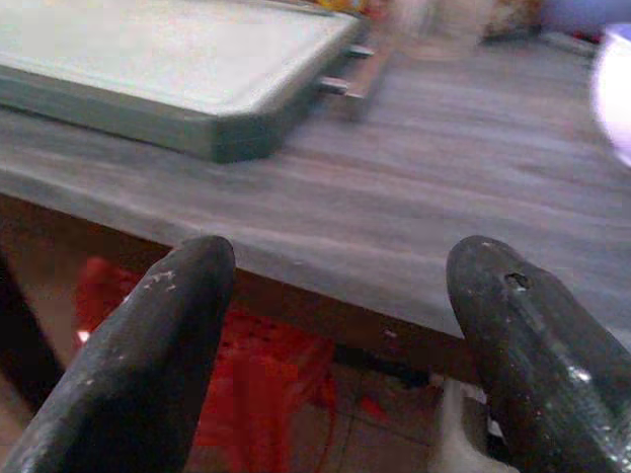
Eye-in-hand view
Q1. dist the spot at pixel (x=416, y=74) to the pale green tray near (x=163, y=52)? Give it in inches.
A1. 7.6 inches

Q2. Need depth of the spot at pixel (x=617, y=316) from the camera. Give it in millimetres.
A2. 146 millimetres

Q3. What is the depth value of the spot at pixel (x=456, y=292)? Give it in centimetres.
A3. 9.6 centimetres

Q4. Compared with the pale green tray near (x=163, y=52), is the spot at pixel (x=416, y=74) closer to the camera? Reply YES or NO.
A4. NO

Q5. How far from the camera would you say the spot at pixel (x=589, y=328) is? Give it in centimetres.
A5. 6.3 centimetres

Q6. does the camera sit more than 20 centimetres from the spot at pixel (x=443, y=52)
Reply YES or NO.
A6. YES

